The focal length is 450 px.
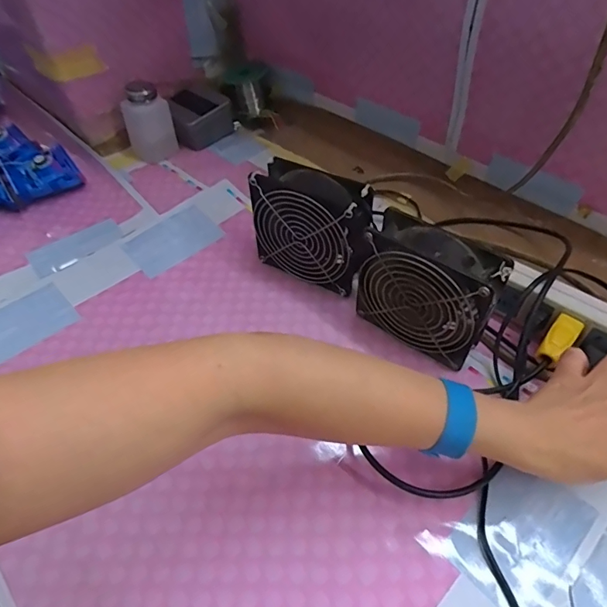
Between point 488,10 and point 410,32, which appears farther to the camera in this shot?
point 410,32

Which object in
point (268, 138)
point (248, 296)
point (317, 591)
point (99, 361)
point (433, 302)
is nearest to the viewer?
point (99, 361)

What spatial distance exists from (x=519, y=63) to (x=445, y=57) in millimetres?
84

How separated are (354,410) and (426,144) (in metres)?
0.46

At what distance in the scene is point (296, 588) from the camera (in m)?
0.31

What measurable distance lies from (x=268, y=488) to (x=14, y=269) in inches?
15.39

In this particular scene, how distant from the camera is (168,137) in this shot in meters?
0.66

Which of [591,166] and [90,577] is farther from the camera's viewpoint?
[591,166]

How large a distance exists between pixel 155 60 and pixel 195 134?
36.2 centimetres

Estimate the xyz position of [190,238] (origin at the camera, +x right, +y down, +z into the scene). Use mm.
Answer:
(-140, -80, 550)

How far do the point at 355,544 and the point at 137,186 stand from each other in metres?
0.52

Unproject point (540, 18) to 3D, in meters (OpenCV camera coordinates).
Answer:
(0.223, -0.267, 0.420)

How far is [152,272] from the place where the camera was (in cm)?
52.4

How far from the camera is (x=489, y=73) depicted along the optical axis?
48.1cm

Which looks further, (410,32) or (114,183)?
(114,183)

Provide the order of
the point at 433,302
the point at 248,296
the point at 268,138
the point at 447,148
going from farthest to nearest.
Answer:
1. the point at 268,138
2. the point at 447,148
3. the point at 248,296
4. the point at 433,302

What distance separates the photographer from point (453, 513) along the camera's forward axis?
1.126ft

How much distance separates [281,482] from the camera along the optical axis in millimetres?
364

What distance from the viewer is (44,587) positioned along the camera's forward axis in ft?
1.05

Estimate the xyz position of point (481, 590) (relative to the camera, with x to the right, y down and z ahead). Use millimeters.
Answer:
(124, 200, 311)

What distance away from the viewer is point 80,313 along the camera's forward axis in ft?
1.57

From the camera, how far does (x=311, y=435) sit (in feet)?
0.94

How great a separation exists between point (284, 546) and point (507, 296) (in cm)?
30.9
